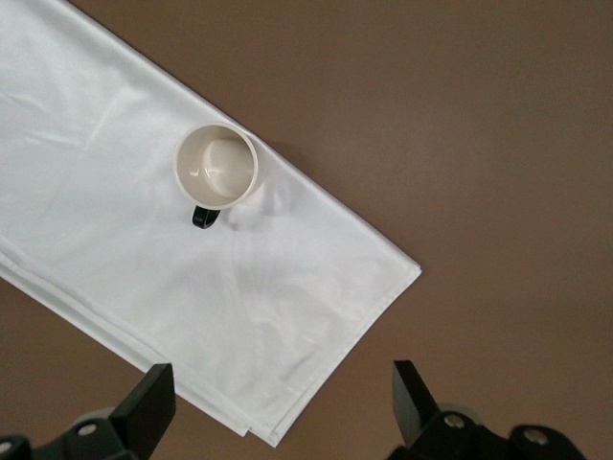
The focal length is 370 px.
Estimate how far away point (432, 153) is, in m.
0.474
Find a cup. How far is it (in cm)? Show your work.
Location: (215, 158)
Edges: (179, 185), (255, 156)
Size in pixels = √((255 - 179)² + (185 - 156)²) = 81 px
Actual size ≈ 10.1 cm
Distance = focal length × actual size / size in pixels = 370 × 10.1 / 81 = 46.1 cm
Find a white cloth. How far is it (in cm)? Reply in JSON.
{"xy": [254, 302], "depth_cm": 50.4}
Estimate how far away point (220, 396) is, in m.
0.521
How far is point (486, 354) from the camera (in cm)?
51.0
